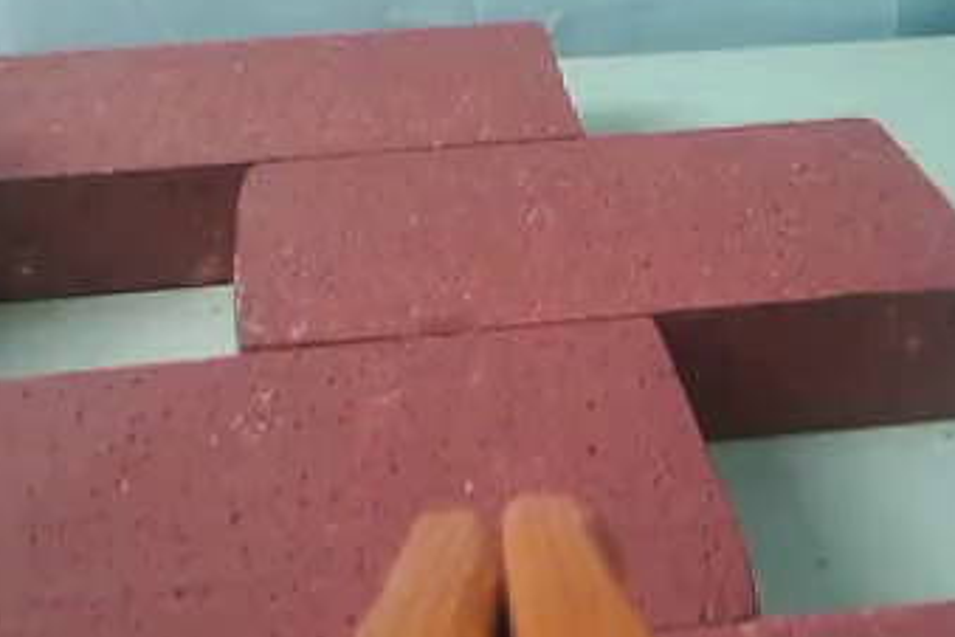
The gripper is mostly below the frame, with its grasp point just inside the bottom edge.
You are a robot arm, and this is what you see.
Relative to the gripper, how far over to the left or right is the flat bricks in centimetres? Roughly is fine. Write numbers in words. left by seven centimetres
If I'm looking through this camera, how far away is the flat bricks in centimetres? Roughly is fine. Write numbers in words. thirty-five centimetres
